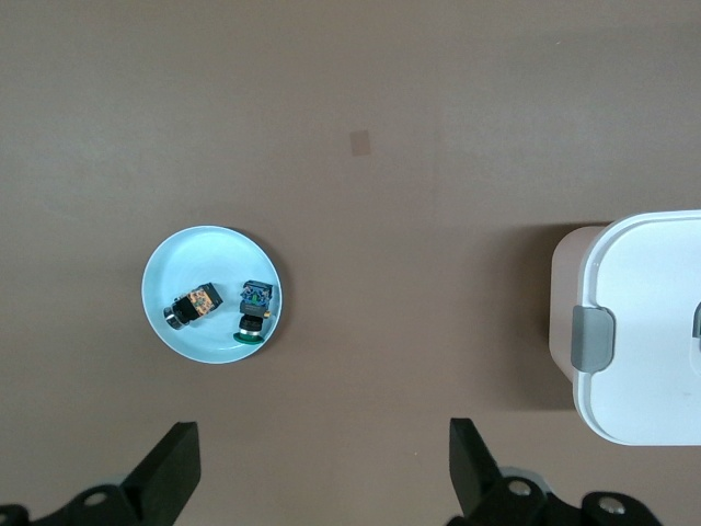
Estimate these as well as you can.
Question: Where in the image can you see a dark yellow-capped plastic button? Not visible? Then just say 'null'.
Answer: null

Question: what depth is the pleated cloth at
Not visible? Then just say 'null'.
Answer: null

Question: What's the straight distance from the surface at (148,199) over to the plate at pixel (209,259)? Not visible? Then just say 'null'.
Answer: 11.0 centimetres

